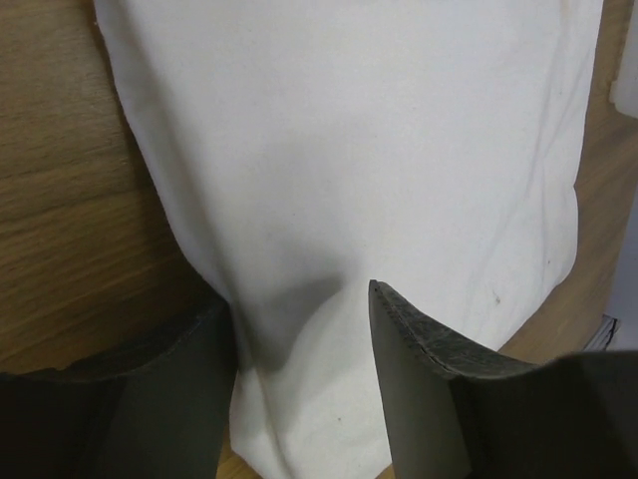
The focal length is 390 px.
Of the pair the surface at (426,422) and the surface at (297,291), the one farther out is the surface at (297,291).
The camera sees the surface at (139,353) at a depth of 8.0 cm.
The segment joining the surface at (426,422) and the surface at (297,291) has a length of 7.3 cm.
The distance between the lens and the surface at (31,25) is 9.1 cm.
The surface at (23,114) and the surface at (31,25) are 2.0 cm apart.
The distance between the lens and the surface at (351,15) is 13.1 cm.
